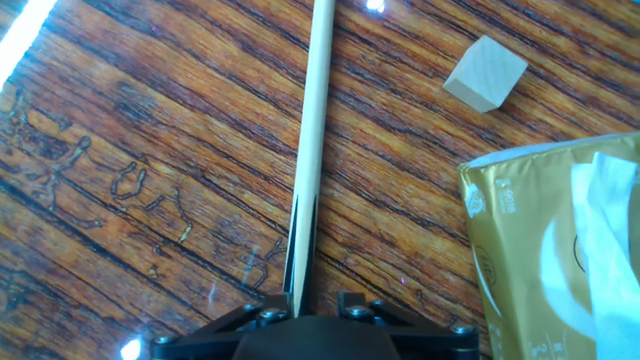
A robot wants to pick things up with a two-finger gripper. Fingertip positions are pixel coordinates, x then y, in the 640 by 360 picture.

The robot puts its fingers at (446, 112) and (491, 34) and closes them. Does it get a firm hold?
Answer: Yes

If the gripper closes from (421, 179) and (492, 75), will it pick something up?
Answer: No

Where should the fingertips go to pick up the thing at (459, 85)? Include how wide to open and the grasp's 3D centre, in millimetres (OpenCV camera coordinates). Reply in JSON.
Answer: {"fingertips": [[441, 55], [513, 103]], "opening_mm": 53, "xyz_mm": [95, -59, 278]}

